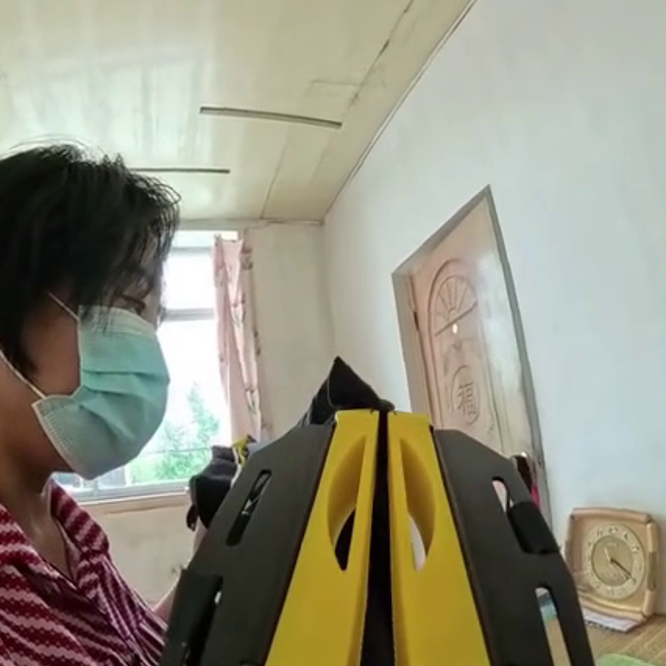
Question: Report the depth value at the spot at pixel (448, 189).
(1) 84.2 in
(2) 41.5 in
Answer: 1

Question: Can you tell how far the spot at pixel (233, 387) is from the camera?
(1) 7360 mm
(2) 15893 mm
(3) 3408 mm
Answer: 3

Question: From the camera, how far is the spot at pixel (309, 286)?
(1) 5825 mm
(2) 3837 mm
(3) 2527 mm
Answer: 2

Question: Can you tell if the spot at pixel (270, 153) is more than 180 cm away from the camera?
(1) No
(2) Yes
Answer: 2

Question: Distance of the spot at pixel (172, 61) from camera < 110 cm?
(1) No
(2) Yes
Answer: 1

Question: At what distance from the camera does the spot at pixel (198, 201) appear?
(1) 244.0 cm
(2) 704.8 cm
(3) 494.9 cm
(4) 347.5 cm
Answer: 4

